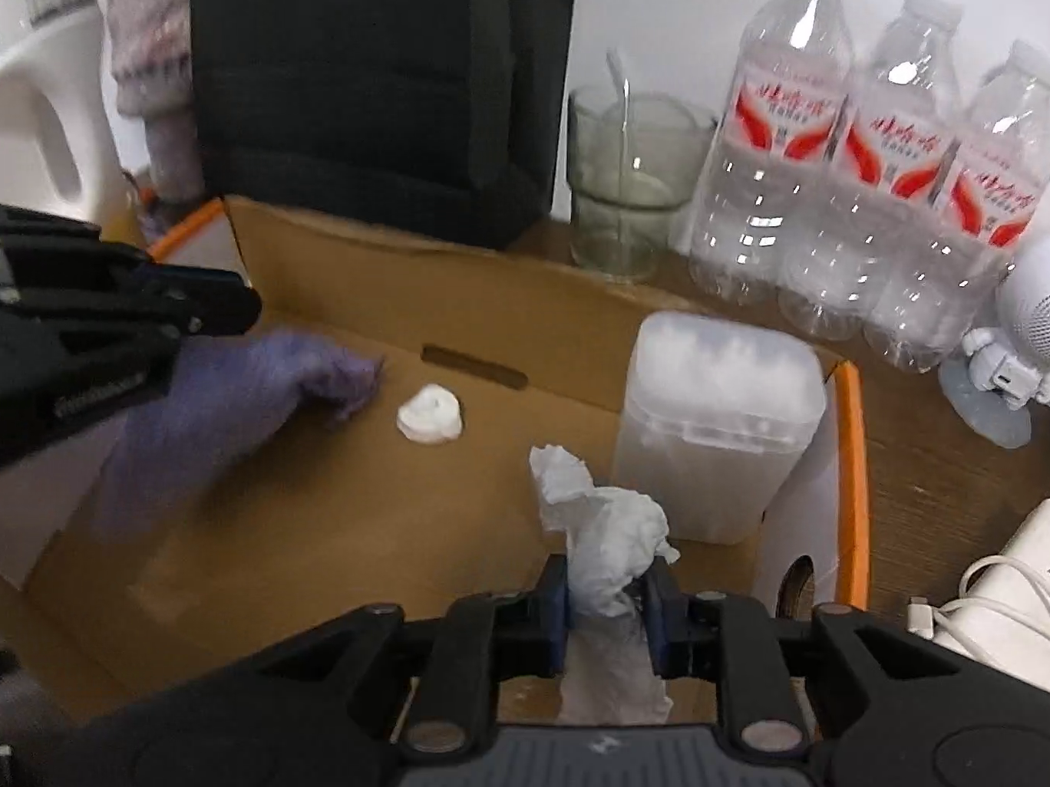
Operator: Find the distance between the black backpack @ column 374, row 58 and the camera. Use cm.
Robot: 23.1
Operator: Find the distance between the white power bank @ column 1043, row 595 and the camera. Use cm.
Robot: 19.1
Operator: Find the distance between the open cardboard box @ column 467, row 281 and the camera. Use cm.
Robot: 23.9
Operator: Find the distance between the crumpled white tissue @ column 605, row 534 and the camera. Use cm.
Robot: 12.4
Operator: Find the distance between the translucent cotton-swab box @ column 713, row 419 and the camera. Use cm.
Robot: 18.4
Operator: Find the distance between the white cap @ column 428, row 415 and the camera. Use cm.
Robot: 24.3
